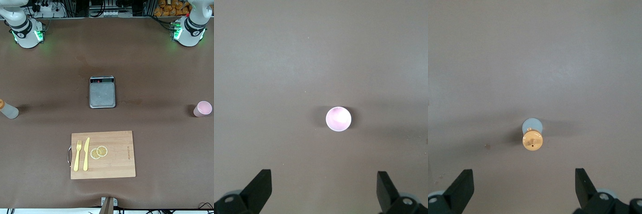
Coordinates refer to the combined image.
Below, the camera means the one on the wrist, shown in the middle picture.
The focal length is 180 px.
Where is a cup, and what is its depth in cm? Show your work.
Location: (338, 119)
Edge pixels: (325, 119), (351, 119)
Size in the image = 351 - 325 = 26 px
True size ≈ 8.6 cm
Distance = focal length × true size / size in the image = 180 × 8.6 / 26 = 59.5 cm
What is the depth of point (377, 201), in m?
0.685
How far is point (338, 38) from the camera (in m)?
0.583
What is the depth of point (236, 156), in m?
0.672
